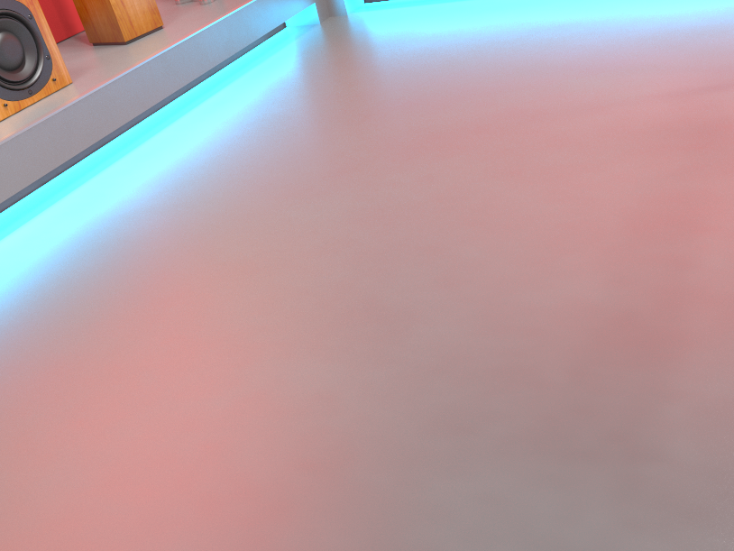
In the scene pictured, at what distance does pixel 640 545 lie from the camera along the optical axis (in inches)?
39.9

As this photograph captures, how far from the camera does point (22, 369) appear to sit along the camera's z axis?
1.72 meters

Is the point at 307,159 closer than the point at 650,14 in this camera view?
Yes

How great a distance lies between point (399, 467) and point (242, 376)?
42 cm

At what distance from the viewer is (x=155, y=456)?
1.38m

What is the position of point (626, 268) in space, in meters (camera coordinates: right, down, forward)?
(0.50, -0.01, 1.53)

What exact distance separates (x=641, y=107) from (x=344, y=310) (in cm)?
109

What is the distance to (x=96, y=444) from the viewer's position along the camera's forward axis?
4.74 ft

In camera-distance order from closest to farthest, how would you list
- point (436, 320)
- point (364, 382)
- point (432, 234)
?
point (364, 382), point (436, 320), point (432, 234)

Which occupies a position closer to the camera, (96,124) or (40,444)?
(40,444)

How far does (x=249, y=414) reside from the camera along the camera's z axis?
4.65 ft

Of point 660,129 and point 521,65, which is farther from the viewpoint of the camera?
point 521,65

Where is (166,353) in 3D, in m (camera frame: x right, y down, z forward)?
(-0.41, 0.16, 1.64)

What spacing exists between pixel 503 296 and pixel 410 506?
53 centimetres

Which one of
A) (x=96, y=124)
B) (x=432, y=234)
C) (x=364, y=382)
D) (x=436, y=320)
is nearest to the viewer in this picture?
(x=364, y=382)

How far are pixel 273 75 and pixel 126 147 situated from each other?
70 cm

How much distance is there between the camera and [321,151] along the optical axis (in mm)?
2400

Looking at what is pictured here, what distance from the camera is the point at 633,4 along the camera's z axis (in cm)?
297

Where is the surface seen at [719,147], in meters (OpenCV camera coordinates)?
(0.83, -0.30, 1.86)

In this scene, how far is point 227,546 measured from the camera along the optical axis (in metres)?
1.17

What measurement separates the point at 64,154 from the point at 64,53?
907 mm

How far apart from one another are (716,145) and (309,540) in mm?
1355

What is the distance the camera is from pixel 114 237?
2.20 metres
